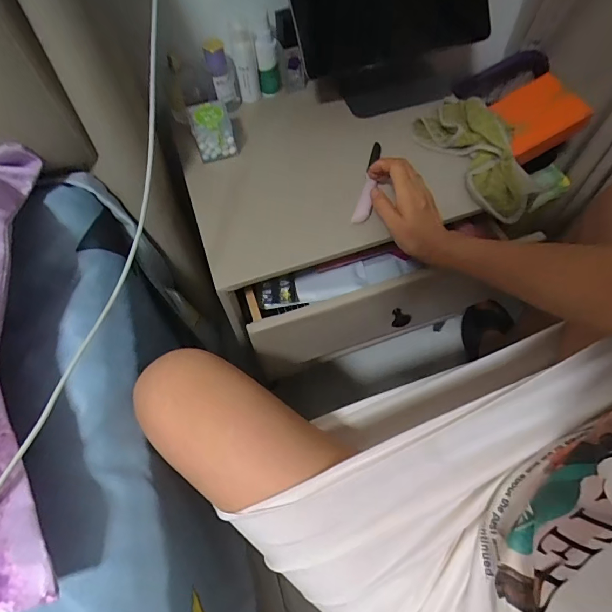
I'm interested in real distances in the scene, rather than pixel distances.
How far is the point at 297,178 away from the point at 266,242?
185 mm

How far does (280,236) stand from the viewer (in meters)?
0.954

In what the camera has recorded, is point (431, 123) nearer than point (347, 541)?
No

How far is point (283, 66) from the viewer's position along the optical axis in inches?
25.14

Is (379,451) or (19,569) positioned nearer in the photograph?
(19,569)

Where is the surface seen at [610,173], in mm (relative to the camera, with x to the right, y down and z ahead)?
(499, -218, 651)

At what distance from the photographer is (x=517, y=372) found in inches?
20.64

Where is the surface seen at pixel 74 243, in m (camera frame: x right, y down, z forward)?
(-0.264, -0.072, 0.453)

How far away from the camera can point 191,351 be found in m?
0.386

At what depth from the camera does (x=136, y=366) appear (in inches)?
16.43

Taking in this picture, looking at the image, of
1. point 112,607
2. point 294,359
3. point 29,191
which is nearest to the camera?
point 112,607

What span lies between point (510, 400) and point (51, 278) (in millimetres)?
480

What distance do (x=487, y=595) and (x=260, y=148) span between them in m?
0.720

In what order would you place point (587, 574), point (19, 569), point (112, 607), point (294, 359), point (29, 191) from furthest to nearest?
point (294, 359) > point (29, 191) > point (112, 607) > point (19, 569) > point (587, 574)

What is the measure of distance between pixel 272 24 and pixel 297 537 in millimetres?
639

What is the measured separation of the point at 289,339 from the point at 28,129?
0.370 metres

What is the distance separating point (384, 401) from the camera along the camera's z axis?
0.499 metres

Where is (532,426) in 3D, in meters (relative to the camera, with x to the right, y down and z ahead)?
(0.206, 0.110, 0.360)

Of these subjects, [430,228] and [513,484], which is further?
[430,228]

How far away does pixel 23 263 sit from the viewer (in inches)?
16.51

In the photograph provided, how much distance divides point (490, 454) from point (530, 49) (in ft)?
2.509

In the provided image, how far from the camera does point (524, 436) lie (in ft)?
1.165

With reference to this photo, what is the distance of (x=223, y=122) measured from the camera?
0.546 meters
